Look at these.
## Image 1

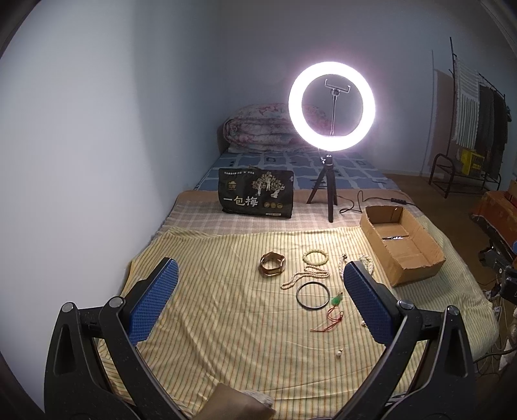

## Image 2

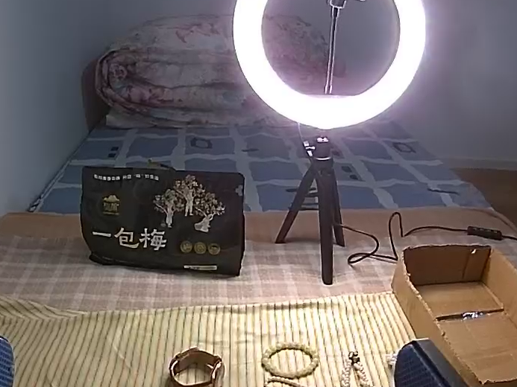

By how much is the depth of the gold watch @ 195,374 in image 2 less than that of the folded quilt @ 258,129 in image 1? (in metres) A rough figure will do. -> 0.76
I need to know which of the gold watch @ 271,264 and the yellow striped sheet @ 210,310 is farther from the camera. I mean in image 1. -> gold watch
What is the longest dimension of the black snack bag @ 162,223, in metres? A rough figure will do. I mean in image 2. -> 0.24
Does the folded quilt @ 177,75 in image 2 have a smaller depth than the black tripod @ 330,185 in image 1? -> No
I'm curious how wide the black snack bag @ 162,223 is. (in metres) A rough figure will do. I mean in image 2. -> 0.15
